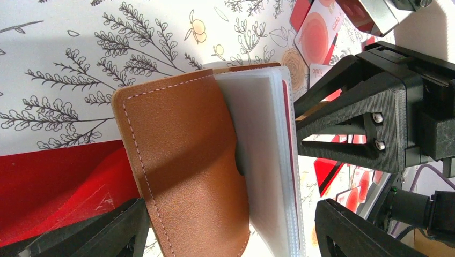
What would it take, sideways and vertically, for the arm to point at the card holder near <173, 117>? Measure in centimeters.

left 2.8; up 3.1

how far in front of the tool tip is the card holder near <173, 117>, along the approach
Measure in centimeters. Digits only.

2.6

